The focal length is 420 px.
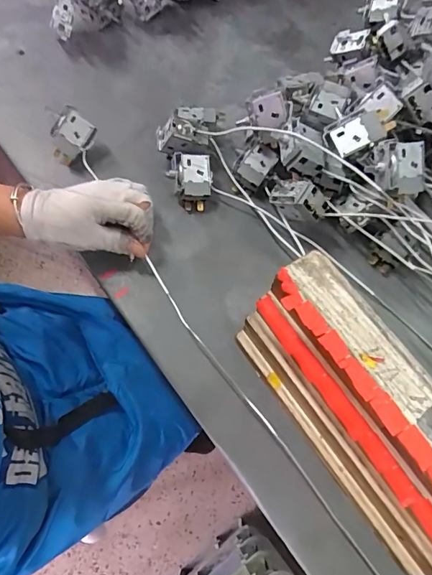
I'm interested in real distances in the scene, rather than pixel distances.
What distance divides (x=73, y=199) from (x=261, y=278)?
0.666 feet

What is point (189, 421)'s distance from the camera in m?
0.617

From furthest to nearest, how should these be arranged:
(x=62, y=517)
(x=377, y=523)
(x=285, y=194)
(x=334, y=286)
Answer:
(x=62, y=517) > (x=285, y=194) > (x=377, y=523) > (x=334, y=286)

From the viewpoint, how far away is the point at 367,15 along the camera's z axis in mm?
531

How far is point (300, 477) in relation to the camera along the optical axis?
364 millimetres

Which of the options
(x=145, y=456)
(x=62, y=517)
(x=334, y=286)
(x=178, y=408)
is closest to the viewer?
(x=334, y=286)

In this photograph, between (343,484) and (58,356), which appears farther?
(58,356)

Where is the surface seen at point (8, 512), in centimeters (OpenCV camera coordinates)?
(-21.2, 23.1, 39.7)

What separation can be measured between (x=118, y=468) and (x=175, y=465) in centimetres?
52.9

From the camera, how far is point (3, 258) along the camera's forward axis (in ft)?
3.963

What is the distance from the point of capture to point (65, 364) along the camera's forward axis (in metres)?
0.567

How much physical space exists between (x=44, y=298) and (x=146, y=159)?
0.861 feet

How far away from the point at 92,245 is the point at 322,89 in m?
0.282

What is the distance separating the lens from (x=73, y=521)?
0.470 metres

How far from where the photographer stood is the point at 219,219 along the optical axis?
1.531ft

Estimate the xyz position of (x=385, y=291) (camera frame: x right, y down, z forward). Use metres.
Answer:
(0.175, 0.006, 0.439)

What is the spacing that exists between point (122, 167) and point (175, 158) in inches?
2.95

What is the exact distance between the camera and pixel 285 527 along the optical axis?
34.9cm

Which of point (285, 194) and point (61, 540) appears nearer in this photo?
point (285, 194)

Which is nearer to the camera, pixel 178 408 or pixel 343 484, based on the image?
pixel 343 484

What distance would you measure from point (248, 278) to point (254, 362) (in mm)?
93

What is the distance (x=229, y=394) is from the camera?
1.286 feet

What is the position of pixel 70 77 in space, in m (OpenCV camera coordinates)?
(-0.187, -0.266, 0.552)
